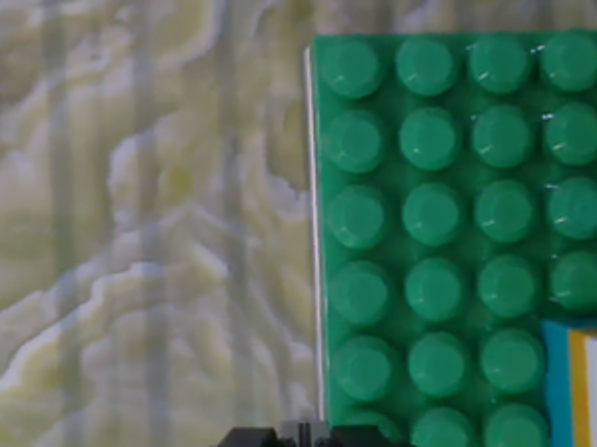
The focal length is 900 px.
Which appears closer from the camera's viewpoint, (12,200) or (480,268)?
(480,268)

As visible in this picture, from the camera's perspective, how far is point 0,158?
42.6cm

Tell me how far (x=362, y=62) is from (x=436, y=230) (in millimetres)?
77

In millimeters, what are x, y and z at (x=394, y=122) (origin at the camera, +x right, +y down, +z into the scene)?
(41, -43, 382)

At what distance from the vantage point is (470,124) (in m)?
0.384

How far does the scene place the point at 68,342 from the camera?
429 millimetres

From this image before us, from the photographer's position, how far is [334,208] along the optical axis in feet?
1.236

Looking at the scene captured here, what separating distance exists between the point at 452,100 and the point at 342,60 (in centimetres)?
5.1

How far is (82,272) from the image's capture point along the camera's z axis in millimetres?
429

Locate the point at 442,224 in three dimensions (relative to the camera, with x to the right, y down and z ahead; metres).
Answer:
(0.060, 0.000, 0.377)

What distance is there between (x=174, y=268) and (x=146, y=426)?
0.247 ft

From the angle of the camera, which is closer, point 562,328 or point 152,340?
point 562,328

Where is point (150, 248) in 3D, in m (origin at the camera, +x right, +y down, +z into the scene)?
(-0.070, 0.012, 0.431)

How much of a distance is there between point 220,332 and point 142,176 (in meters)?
0.083

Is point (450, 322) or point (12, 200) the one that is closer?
point (450, 322)

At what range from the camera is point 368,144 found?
1.224ft

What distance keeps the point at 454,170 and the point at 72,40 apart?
0.190 meters

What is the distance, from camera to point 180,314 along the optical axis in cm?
43.3

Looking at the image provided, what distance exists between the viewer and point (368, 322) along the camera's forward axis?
0.380 m

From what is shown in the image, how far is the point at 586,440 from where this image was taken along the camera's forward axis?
1.153 feet

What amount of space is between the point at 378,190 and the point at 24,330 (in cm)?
18.0
